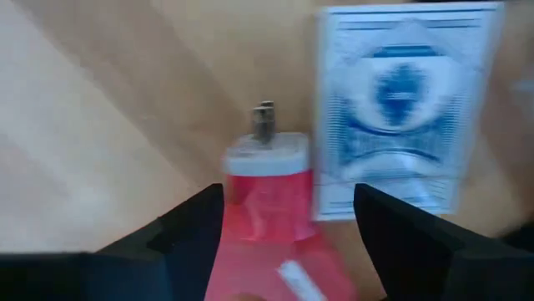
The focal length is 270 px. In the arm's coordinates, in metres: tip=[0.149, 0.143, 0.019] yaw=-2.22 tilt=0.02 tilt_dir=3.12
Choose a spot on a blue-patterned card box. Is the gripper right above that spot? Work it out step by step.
Blue-patterned card box: at (399, 109)
Spot straight below the gripper: (290, 188)
Error right in the picture ≈ 0.045 m
Error up in the picture ≈ 0.032 m
Picture right, in the arm's axes = (cos(yaw), sin(yaw)) = (cos(-2.22), sin(-2.22)) = (-0.605, -0.797)
Picture up, in the arm's axes = (-sin(yaw), cos(yaw)) = (0.797, -0.605)
Move = error right × picture right + error up × picture up = 0.045 × (-0.605, -0.797) + 0.032 × (0.797, -0.605) = (-0.002, -0.055) m
Target = tip + move = (0.149, 0.143) + (-0.002, -0.055) = (0.147, 0.088) m
Distance to move = √((-0.002)² + (-0.055)²) = 0.055 m
Lined up (within 0.02 m)? 0.055 ≥ 0.02, so no
